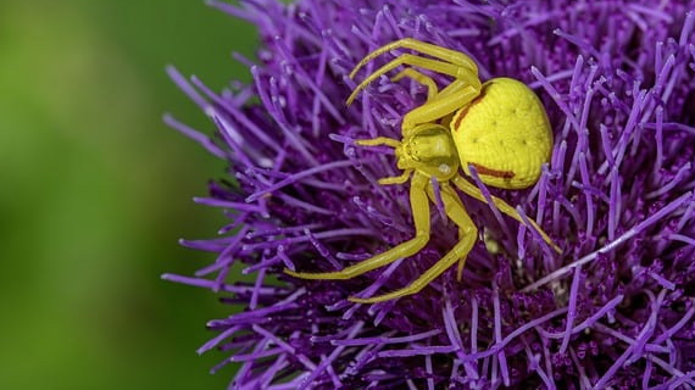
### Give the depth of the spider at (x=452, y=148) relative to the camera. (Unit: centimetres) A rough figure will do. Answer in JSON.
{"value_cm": 10}

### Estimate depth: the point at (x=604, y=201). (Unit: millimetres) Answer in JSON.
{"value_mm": 98}

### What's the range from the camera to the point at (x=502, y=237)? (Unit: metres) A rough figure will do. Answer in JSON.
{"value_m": 0.10}

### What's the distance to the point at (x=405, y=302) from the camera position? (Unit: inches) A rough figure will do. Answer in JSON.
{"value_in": 4}

